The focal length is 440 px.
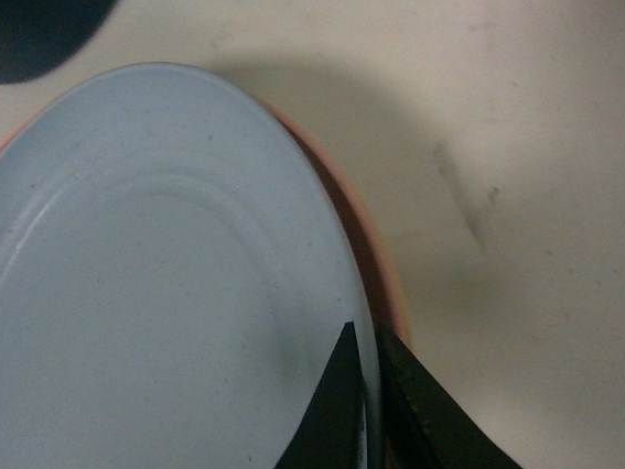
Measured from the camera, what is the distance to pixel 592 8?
15.1cm

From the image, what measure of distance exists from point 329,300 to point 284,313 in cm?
1.7

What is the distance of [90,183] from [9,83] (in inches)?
6.05

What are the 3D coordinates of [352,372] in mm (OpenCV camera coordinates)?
(7, 26, 83)

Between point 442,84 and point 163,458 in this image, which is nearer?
point 163,458

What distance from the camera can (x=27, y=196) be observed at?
0.184 m

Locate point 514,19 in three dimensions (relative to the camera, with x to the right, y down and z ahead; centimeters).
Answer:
(7.4, -8.0, 16.0)

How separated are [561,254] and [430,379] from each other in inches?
3.46

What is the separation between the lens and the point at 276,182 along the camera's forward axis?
0.419ft

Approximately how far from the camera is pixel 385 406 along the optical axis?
0.077 meters

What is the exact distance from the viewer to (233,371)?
0.429 feet

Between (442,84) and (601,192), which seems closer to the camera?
(601,192)

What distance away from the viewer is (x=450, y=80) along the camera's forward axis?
165mm

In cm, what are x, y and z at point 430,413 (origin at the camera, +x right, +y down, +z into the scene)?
(1.9, 2.9, 7.0)

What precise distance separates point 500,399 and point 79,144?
7.09 inches

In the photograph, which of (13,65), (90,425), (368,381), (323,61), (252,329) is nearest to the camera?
(368,381)

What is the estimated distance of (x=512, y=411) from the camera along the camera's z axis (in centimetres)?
13.7

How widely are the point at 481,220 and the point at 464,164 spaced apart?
22 millimetres

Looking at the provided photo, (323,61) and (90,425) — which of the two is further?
(323,61)

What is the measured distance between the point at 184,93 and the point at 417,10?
0.327 feet

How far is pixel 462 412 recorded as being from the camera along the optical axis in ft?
0.233

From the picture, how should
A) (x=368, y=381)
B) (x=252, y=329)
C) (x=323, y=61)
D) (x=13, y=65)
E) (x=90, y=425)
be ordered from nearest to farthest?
(x=368, y=381) → (x=252, y=329) → (x=90, y=425) → (x=323, y=61) → (x=13, y=65)

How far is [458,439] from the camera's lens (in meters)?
0.065
